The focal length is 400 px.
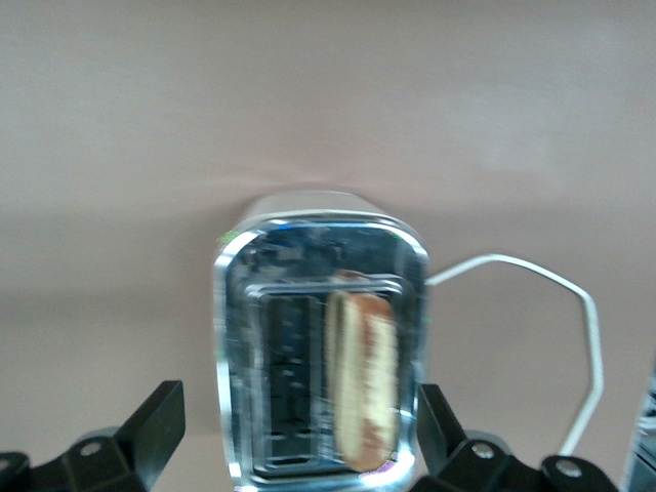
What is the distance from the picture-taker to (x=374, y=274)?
278mm

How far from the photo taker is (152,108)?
0.398 metres

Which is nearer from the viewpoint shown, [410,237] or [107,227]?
[410,237]

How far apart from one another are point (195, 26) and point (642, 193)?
54.6cm

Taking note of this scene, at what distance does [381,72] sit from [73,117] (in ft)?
1.038

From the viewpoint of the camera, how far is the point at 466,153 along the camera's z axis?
0.447 metres

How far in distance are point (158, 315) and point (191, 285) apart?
0.052 m

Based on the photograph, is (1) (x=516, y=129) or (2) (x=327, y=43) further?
(1) (x=516, y=129)

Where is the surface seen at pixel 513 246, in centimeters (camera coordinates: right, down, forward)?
(22.2, -0.1, 48.0)

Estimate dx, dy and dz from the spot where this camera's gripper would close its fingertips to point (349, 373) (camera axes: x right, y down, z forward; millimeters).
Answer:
(23, 22, 94)

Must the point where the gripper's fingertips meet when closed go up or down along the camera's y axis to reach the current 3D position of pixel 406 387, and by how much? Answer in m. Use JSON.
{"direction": "down", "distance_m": 0.048}

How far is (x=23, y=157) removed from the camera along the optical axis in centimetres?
39.4

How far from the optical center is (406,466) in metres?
0.321

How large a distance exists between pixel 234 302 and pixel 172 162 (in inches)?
8.42

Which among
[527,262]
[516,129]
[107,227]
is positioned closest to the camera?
[107,227]

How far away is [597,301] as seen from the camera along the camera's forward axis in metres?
0.512

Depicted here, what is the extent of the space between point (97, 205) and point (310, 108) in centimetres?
24.5

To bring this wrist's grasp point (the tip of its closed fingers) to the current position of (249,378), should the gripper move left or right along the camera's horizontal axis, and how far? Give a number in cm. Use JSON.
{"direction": "left", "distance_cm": 4.8}

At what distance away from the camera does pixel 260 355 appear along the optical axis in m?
0.284

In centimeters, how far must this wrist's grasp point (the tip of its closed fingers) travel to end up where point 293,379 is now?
13.6

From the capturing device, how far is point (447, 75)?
425mm

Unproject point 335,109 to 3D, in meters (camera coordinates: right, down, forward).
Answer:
(0.005, -0.147, 0.420)

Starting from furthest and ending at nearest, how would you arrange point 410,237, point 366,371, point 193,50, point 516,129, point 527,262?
1. point 527,262
2. point 516,129
3. point 193,50
4. point 410,237
5. point 366,371

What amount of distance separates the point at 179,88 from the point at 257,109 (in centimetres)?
7.9

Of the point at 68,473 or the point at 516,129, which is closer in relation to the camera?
the point at 68,473

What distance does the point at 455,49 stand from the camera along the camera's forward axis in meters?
0.420

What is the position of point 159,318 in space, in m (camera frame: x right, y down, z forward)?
(-0.195, 0.080, 0.450)
